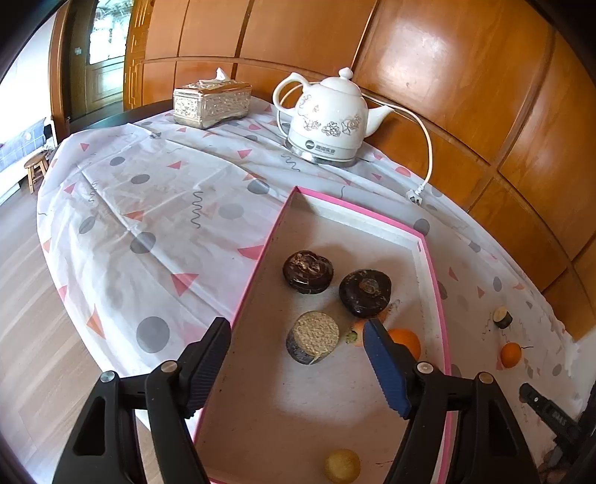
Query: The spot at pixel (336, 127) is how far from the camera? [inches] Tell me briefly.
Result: From where the picture was taken, the spot at pixel (336, 127) is about 13.5 in away.
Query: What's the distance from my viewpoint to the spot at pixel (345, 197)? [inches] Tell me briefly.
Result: The spot at pixel (345, 197) sits 12.6 in from the camera.
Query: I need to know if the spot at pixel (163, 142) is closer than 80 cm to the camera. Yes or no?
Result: yes
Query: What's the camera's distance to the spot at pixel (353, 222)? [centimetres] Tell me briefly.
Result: The depth of the spot at pixel (353, 222) is 28.2 cm.
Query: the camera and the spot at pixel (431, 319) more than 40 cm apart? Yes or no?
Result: no
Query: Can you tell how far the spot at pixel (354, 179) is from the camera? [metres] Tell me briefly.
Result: In this image, the depth of the spot at pixel (354, 179) is roughly 0.362 m.
